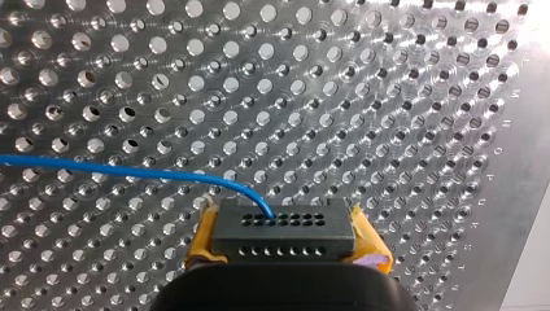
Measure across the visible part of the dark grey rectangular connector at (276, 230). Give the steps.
Real span: about 4.0 cm
Opposite edges: (214, 230), (352, 230)
Apparent span = 352 - 214 = 138 px
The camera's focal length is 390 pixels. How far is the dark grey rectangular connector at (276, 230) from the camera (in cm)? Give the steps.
Distance from the camera = focal length * real span / apparent span = 390 * 4.0 / 138 = 11.3 cm
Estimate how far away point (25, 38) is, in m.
0.208
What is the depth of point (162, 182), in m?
0.252
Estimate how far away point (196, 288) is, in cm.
7.9
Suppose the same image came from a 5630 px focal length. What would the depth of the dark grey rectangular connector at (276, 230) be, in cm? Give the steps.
Distance from the camera = focal length * real span / apparent span = 5630 * 4.0 / 138 = 163.2 cm
